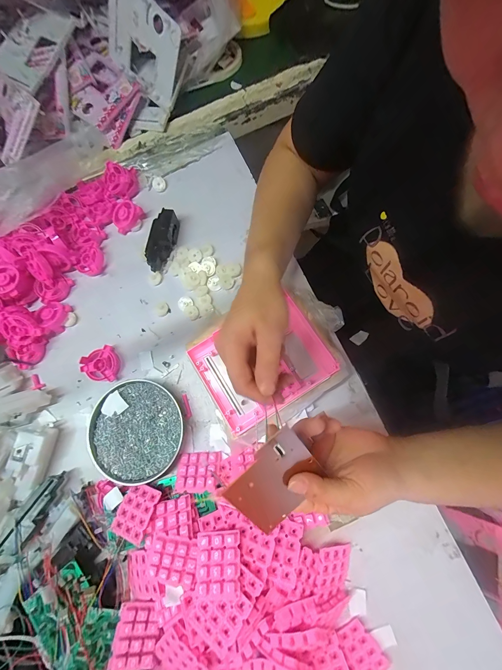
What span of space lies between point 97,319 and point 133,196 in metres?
0.226

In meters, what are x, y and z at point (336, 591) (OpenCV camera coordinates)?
(0.100, 0.299, 0.321)

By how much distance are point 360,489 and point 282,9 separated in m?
0.766

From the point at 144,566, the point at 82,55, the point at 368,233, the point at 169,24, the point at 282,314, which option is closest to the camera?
the point at 282,314

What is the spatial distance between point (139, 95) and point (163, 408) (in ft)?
1.783

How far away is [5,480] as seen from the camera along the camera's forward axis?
377 millimetres

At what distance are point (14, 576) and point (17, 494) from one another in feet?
0.307

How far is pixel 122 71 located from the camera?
496mm

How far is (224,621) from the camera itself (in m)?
0.289

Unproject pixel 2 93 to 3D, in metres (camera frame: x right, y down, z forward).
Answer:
(-0.402, -0.390, 0.444)

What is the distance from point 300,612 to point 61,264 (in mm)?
572

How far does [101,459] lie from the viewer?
15.10 inches

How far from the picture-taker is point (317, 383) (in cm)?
35.8

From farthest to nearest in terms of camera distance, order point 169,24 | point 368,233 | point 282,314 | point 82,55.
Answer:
point 82,55
point 169,24
point 368,233
point 282,314

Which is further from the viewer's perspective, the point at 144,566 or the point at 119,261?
the point at 119,261

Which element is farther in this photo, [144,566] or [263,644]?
[144,566]

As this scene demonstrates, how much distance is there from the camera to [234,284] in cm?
43.4

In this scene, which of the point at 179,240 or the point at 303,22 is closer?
the point at 179,240

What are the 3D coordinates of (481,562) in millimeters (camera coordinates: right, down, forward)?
(468, 460, 558)

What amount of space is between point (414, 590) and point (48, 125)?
857mm

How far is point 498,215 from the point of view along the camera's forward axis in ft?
0.660

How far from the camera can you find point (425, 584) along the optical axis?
0.336m

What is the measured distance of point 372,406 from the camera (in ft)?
1.257
